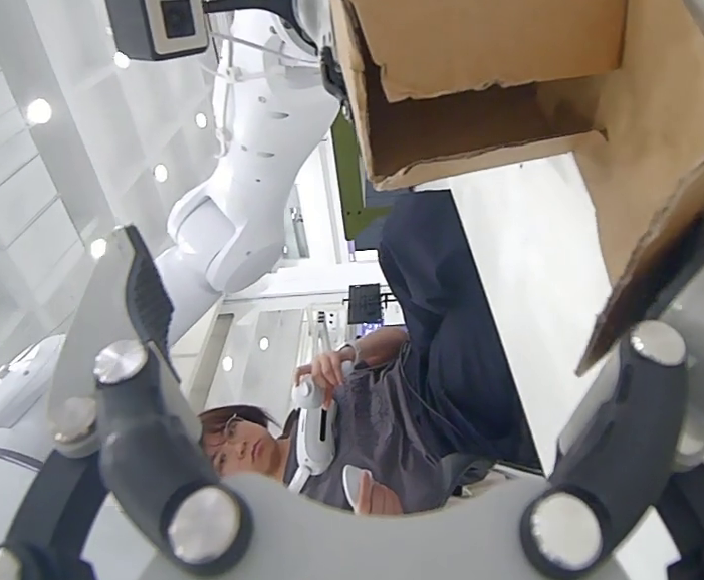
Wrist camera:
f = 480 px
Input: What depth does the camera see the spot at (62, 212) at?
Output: 200.9 in.
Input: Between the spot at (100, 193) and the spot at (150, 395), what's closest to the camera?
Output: The spot at (150, 395).
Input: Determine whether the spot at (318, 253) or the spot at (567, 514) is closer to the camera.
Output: The spot at (567, 514).
